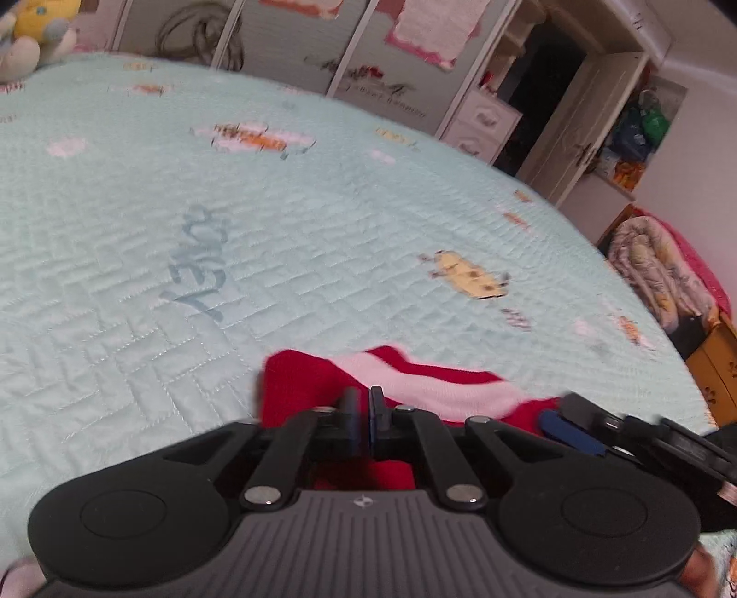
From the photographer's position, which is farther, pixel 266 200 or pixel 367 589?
pixel 266 200

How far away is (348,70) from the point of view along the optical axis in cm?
152.5

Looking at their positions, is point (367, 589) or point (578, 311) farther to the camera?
point (578, 311)

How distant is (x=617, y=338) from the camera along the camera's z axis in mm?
475

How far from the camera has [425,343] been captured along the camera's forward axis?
247 millimetres

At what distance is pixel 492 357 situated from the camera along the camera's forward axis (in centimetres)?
27.3

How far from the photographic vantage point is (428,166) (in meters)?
0.671

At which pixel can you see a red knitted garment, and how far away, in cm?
(318, 382), 15.5 cm

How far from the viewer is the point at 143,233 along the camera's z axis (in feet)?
0.668

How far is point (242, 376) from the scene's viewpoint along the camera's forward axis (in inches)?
6.53

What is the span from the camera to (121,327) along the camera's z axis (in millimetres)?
150

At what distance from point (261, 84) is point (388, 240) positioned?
2.384 ft

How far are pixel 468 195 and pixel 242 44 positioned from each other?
1.646 m

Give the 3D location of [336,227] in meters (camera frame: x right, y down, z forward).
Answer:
(-0.025, -0.081, 0.319)

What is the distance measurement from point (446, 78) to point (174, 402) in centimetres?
207.2

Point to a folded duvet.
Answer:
(659, 267)

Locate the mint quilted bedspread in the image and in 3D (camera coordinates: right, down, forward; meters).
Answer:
(231,238), at (-0.100, -0.056, 0.242)

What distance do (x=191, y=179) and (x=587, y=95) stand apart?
119.65 inches

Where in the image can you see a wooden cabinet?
(717,369)

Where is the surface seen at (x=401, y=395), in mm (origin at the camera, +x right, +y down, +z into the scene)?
(22, 47, 189)

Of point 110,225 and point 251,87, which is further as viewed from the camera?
point 251,87
